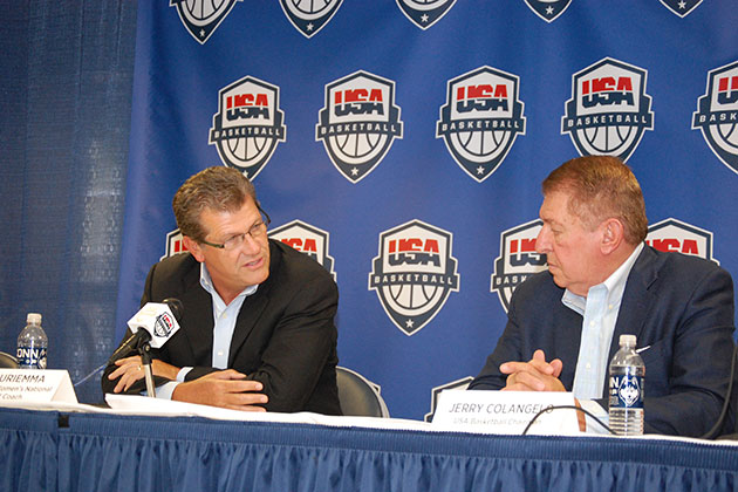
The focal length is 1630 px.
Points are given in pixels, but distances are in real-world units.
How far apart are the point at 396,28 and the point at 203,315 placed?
86.5 inches

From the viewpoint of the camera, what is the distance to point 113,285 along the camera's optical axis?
891 centimetres

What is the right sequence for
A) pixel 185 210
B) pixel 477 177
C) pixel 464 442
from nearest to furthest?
pixel 464 442, pixel 185 210, pixel 477 177

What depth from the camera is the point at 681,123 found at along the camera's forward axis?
275 inches

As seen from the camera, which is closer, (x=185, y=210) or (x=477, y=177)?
(x=185, y=210)

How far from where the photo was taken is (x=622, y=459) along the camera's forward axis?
3229 millimetres

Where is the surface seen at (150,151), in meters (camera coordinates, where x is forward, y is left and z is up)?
(8.72, 1.17, 0.50)

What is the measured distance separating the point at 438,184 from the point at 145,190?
1801mm

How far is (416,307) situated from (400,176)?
65 centimetres

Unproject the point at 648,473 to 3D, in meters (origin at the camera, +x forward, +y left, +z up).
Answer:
(3.19, -0.55, -0.45)

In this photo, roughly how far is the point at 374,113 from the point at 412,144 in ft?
1.04

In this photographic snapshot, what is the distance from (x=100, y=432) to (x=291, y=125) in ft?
15.1

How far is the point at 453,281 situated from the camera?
764 cm

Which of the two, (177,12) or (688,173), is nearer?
(688,173)

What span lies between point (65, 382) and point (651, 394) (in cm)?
186

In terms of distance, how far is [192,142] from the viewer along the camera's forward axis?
28.5ft

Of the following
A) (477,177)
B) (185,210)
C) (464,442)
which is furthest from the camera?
(477,177)

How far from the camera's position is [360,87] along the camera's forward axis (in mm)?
8156

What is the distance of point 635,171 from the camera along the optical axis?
23.2 feet

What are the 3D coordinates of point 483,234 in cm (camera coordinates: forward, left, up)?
(756, -53, 5)

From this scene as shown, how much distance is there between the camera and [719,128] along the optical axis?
270 inches

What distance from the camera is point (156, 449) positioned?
151 inches

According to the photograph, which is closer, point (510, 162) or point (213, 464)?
point (213, 464)
